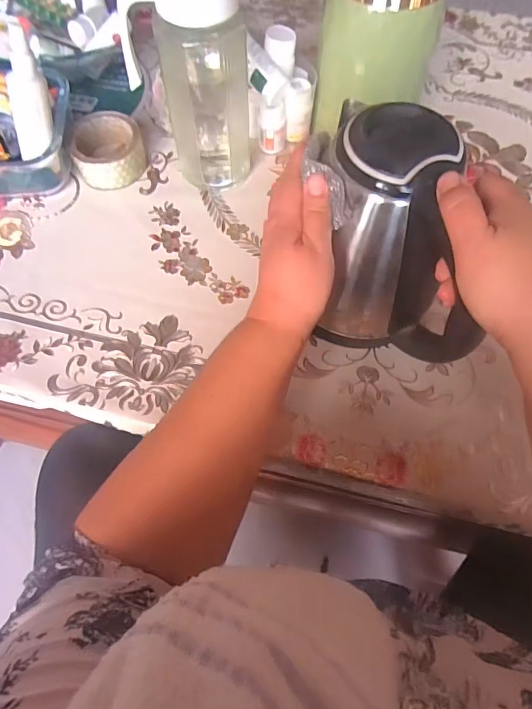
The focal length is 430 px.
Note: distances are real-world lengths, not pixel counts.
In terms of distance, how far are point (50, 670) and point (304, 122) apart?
1.864 ft

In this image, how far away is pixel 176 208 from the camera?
519 mm

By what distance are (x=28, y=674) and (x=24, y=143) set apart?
50.8cm

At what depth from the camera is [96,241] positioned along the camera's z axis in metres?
0.50

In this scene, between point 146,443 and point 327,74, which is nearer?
point 146,443

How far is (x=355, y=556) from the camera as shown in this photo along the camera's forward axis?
788 millimetres

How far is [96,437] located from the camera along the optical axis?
1.414 feet

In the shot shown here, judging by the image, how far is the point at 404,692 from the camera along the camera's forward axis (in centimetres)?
20.7

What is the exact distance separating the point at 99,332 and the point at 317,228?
0.26 metres

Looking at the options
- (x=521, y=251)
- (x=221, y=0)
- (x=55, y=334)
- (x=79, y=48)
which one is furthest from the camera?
(x=79, y=48)

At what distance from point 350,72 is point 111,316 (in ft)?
1.26

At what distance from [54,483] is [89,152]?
39.4 centimetres

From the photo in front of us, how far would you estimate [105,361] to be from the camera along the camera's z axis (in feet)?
1.42

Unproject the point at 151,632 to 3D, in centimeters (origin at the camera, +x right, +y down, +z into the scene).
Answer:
(-4.7, 11.3, 17.7)

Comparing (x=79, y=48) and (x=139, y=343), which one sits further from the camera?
(x=79, y=48)

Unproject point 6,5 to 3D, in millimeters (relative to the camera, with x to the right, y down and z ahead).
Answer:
(-336, -453, 564)

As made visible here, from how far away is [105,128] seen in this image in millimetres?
547

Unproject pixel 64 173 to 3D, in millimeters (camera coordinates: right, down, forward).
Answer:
(-240, -215, 518)

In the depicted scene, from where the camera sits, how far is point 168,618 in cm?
18.6

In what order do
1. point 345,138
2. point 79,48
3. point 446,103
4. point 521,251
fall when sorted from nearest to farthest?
point 521,251 → point 345,138 → point 79,48 → point 446,103

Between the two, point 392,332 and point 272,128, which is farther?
point 272,128

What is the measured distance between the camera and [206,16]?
1.253 feet

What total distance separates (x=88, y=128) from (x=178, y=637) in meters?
0.56
